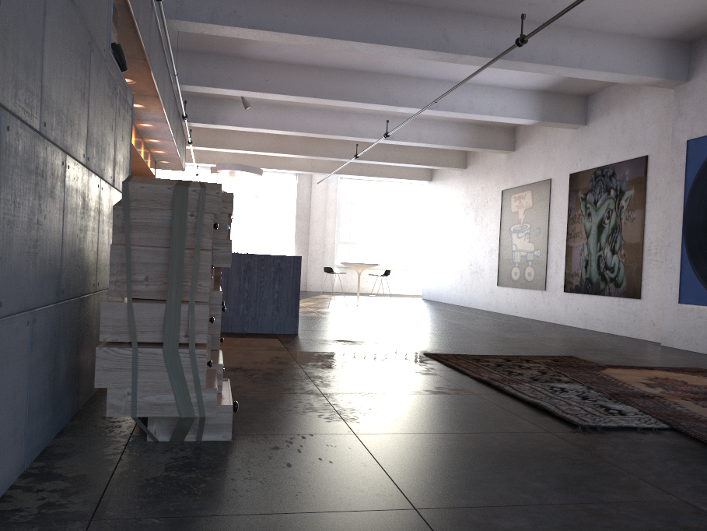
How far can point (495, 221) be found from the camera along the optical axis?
609 inches

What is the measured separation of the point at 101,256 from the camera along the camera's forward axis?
438 centimetres

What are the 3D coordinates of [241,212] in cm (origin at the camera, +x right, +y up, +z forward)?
(-354, 168, 2192)

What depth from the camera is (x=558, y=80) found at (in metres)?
10.9

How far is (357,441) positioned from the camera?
3394 mm

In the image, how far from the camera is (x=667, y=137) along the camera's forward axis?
9.59 metres

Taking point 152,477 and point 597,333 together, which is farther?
point 597,333

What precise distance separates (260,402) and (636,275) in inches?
300

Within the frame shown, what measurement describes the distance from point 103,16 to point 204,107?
951 centimetres

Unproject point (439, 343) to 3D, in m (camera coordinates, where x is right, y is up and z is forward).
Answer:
(1.02, -0.92, 8.11)

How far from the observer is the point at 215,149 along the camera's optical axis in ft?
53.5

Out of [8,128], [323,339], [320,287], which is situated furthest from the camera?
[320,287]

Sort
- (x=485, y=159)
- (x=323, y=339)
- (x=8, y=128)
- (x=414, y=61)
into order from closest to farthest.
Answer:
(x=8, y=128), (x=323, y=339), (x=414, y=61), (x=485, y=159)

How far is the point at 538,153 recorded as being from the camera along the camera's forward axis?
1351 centimetres

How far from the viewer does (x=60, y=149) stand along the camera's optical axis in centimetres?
315

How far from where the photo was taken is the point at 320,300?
1696 cm

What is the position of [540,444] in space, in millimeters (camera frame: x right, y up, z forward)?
(958, -915, 3481)

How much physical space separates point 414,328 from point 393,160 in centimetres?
792

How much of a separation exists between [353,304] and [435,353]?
8.89 metres

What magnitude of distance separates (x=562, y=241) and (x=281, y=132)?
19.2 feet

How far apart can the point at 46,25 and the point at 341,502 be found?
218cm

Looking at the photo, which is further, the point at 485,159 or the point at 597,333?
the point at 485,159

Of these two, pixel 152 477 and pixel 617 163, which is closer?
pixel 152 477
